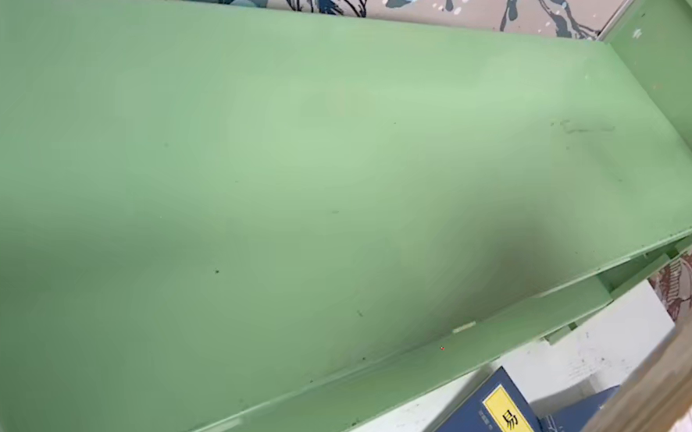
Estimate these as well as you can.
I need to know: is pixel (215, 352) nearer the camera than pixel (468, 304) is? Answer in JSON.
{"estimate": true}

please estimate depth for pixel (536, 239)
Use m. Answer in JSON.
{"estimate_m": 0.287}

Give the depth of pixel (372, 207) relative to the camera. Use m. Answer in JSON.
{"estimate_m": 0.257}

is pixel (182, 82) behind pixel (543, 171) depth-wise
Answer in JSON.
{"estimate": false}

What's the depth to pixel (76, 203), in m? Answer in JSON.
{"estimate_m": 0.211}

